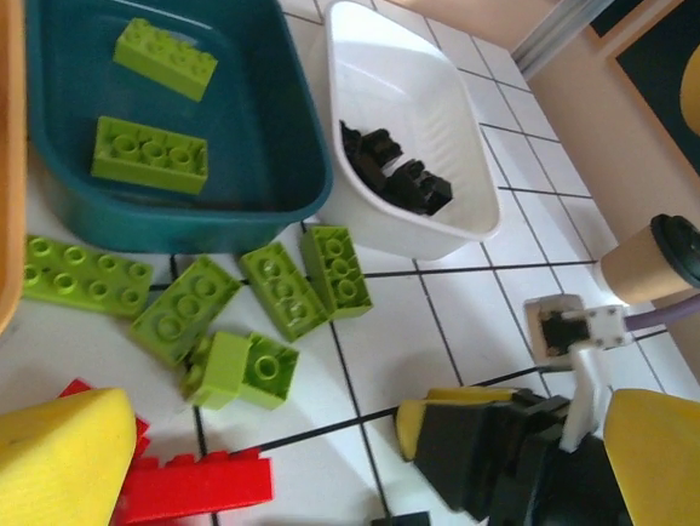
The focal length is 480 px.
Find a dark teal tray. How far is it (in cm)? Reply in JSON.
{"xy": [273, 90], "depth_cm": 36.5}
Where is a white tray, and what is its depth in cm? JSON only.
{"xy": [388, 79], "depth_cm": 51.2}
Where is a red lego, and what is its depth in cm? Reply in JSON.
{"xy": [200, 482], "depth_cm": 21.1}
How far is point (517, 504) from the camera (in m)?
0.225
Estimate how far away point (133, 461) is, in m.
0.206
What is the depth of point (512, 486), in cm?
22.9
